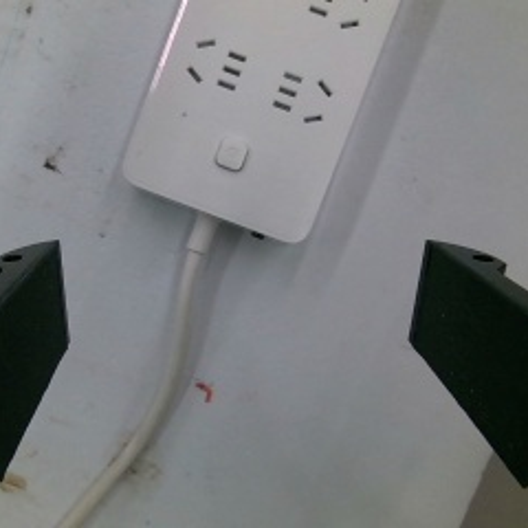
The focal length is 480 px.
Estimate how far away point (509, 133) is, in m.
0.227
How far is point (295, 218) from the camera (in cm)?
20.4
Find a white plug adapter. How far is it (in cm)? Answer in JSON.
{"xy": [245, 124], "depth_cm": 20.3}
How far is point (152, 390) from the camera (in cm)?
24.1
